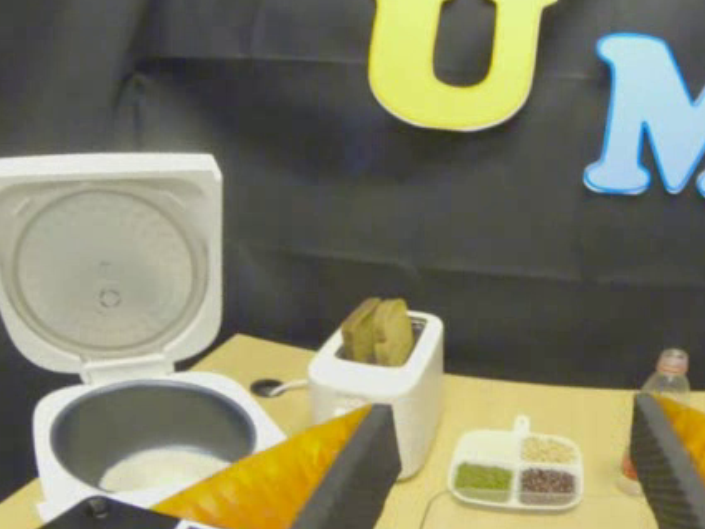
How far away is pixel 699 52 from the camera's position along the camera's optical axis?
0.700m

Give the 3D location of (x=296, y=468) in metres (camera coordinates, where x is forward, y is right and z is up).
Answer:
(0.122, -0.017, -0.057)

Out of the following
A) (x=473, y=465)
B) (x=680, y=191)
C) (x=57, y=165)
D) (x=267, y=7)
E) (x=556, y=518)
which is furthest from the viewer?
(x=267, y=7)

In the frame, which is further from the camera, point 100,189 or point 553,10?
point 553,10

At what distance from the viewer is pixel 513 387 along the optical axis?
2.899 ft

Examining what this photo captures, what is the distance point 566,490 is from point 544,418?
19.4 cm

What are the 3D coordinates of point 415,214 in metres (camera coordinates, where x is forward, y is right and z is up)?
(0.969, 0.116, 0.104)

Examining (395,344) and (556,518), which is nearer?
(556,518)

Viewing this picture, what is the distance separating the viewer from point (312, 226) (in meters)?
1.038

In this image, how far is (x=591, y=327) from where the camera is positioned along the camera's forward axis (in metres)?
0.927

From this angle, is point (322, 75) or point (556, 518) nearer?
point (556, 518)

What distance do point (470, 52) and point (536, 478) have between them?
0.791 metres

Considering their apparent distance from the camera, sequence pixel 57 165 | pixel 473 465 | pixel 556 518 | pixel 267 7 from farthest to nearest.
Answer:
1. pixel 267 7
2. pixel 473 465
3. pixel 556 518
4. pixel 57 165

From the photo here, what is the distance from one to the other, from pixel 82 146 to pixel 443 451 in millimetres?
930

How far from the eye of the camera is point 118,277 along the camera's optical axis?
526 mm

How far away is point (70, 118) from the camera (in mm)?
949

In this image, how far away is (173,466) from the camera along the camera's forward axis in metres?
0.564

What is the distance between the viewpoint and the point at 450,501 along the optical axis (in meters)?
0.593

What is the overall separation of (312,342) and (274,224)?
11.46 inches

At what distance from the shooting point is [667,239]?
0.817 metres

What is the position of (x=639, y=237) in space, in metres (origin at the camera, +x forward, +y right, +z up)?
(0.839, 0.505, 0.042)

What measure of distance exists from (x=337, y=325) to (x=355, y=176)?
0.350m

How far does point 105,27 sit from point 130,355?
0.795 metres
